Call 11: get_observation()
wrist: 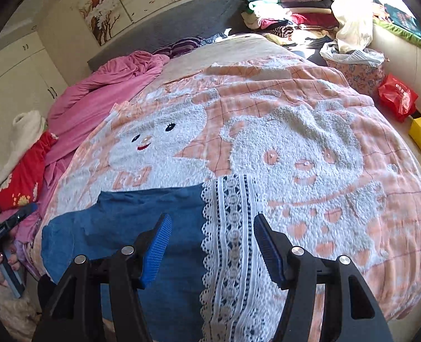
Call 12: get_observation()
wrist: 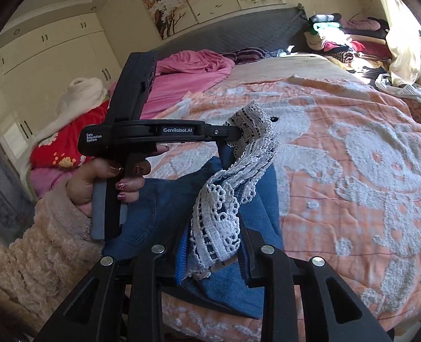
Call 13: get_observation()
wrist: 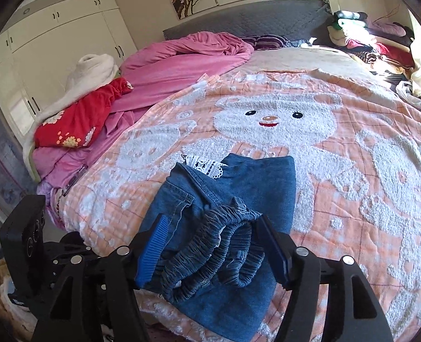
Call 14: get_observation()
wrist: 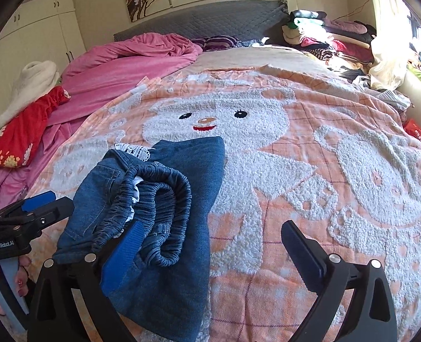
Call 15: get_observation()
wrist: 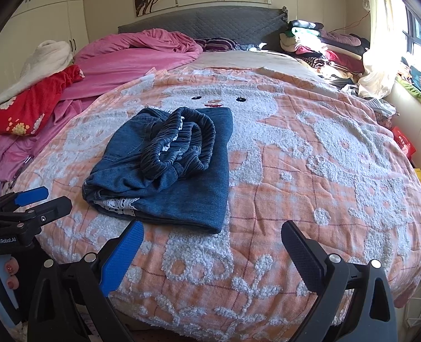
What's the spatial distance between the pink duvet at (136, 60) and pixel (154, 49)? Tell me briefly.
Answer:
I get 0.165 m.
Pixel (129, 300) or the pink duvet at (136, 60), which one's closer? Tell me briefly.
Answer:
Pixel (129, 300) is in front.
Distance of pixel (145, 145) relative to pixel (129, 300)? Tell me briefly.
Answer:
It's about 0.197 m.
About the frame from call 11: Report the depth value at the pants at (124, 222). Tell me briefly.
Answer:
I'd say 0.224 m.
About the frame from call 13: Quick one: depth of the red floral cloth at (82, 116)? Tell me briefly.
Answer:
It's 0.532 m away.
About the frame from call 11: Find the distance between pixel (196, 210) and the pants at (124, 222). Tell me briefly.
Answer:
Straight line: 0.123 m.
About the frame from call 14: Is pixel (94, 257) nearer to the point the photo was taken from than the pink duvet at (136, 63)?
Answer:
yep
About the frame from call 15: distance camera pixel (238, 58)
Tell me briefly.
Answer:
Around 0.998 m.
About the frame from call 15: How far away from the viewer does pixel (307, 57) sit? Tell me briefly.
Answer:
1.145 m, roughly.
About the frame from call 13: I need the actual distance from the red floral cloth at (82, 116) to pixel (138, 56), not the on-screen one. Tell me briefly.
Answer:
Roughly 0.403 m in a straight line.
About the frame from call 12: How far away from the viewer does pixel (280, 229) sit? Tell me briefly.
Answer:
Close to 0.191 m.
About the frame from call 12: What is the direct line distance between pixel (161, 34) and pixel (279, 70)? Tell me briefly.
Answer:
Close to 2.052 m.
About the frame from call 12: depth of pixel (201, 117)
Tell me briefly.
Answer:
Looks like 0.565 m.
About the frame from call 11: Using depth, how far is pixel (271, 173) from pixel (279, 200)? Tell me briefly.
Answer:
Close to 0.040 m.
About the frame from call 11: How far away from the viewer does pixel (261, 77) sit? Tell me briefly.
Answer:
0.401 m from the camera.
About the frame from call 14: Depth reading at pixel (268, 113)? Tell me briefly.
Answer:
Pixel (268, 113) sits about 0.309 m away.
